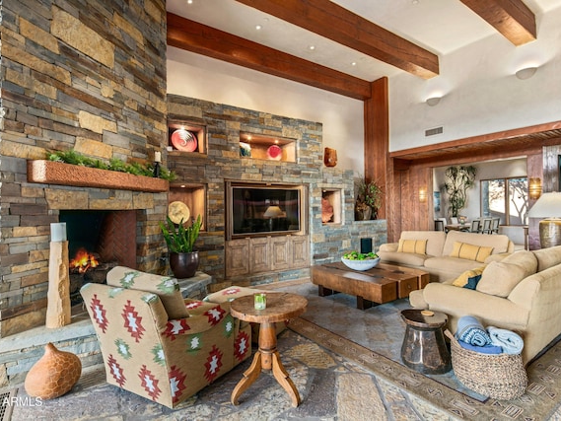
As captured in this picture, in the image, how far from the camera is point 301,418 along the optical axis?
6.63ft

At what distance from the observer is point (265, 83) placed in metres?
6.48

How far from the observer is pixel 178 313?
2.20m

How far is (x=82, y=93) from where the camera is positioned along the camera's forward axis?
3017 millimetres

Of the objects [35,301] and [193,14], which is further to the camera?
[193,14]

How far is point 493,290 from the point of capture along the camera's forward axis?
8.70 ft

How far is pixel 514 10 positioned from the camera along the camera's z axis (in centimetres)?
480

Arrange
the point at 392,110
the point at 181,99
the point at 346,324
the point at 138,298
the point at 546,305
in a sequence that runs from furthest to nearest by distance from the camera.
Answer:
the point at 392,110, the point at 181,99, the point at 346,324, the point at 546,305, the point at 138,298

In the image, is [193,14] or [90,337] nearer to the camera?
[90,337]

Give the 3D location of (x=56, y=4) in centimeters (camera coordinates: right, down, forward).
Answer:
(-192, -177, 278)

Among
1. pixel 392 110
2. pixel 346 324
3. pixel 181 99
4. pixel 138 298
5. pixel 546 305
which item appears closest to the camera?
pixel 138 298

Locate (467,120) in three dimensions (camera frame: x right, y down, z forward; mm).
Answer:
(3766, -1804, 6330)

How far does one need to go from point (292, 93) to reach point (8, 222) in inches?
221

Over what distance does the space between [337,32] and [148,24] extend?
9.36ft

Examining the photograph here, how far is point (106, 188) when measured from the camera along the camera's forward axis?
329 cm

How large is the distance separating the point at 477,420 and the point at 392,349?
3.34 ft

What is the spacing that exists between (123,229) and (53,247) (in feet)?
3.50

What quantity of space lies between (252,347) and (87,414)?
1374 mm

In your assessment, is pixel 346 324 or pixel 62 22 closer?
pixel 62 22

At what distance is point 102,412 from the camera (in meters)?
2.15

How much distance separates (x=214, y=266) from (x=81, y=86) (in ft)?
10.1

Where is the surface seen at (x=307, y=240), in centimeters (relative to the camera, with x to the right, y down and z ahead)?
(52, 58, 621)

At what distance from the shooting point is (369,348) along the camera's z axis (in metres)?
2.98
